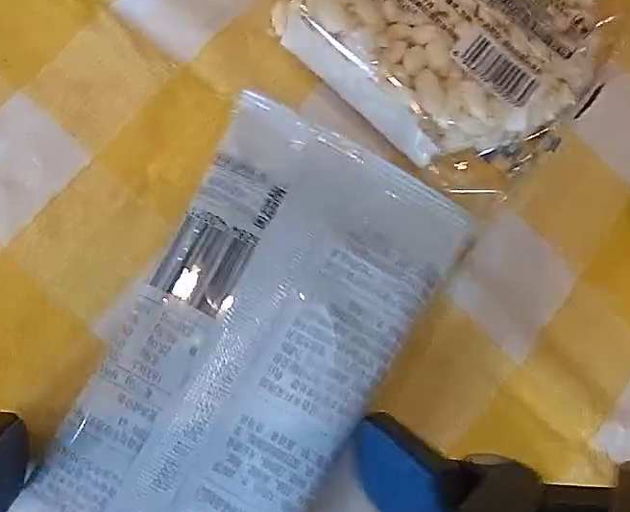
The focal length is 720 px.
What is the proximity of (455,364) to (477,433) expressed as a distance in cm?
1.8

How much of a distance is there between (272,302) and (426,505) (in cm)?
5.9

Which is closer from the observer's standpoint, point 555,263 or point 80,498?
point 80,498

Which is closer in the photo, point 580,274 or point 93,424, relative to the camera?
point 93,424

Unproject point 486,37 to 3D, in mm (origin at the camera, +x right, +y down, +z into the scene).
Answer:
(42, -51, 161)

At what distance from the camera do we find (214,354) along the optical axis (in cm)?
14.9

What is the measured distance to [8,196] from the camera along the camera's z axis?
15.8cm

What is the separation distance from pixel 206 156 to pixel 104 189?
2.6 cm

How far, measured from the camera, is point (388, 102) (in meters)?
0.16

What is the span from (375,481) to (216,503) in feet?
0.11

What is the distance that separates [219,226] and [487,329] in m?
0.07

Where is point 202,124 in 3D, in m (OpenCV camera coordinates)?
(-0.027, -0.032, 0.169)

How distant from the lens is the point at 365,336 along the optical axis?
155 mm

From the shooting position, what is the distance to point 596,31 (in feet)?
0.56

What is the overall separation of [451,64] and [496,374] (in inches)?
2.89

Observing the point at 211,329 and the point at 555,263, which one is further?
the point at 555,263

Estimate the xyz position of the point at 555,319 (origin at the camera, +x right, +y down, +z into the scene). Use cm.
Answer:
(6.1, 1.6, 17.4)

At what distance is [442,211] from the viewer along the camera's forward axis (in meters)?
0.17

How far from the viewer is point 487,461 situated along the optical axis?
0.11 meters

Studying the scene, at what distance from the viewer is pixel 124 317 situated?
15.7 cm

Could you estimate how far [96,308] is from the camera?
15.7cm
